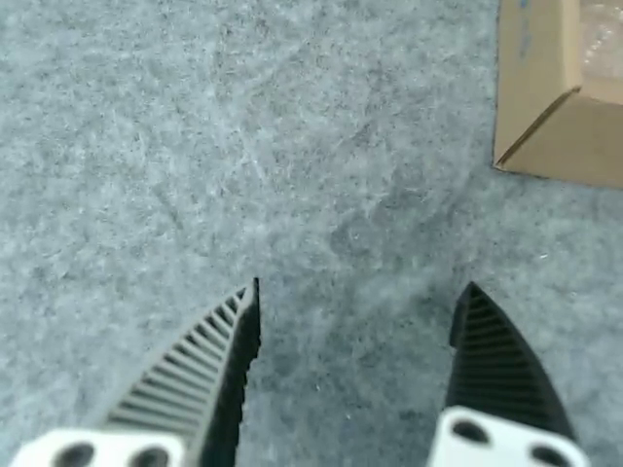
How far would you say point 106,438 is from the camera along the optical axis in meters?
0.073

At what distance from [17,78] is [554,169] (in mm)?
222

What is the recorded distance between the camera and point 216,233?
165 millimetres

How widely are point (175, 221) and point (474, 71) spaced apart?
0.448ft

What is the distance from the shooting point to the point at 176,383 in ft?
0.295

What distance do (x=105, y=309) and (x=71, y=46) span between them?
11.9 centimetres

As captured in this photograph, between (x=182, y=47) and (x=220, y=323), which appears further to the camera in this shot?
(x=182, y=47)

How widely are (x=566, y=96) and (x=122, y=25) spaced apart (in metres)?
0.180

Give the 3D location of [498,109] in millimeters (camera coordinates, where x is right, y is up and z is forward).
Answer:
(75, 52, 177)

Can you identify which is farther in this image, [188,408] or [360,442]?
[360,442]

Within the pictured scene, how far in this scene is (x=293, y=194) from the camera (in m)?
0.169

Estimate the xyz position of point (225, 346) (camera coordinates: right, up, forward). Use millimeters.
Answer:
(-20, -25, 101)

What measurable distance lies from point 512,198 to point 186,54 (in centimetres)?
14.6

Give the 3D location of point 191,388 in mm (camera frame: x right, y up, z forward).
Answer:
(-24, -30, 89)

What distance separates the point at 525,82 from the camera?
0.156 metres

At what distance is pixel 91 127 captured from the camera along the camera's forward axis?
7.08 inches

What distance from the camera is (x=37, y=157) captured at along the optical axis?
177 millimetres

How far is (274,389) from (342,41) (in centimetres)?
14.6

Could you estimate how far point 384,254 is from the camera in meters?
0.161

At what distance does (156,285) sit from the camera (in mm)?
160

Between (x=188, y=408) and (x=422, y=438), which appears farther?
(x=422, y=438)
